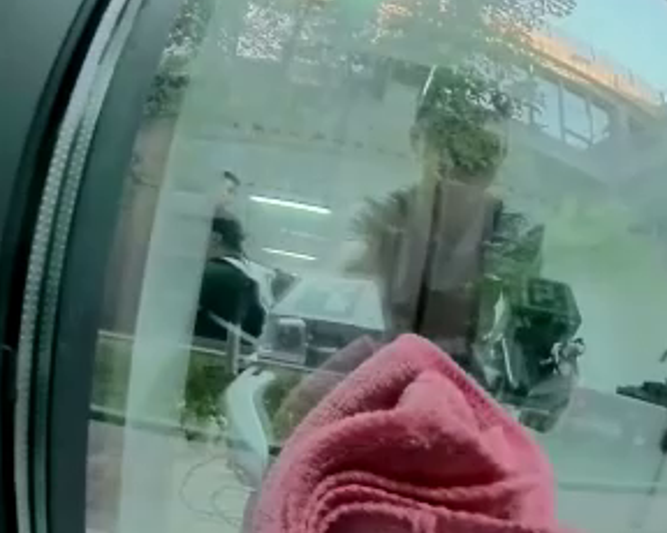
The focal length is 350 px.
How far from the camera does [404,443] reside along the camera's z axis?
93mm

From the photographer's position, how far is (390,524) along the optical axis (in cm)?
7.9

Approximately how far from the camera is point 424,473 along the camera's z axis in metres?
0.090

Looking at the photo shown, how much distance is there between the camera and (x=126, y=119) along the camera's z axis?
0.155 meters

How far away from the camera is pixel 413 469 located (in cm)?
9.1

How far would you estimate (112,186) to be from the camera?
0.496 ft
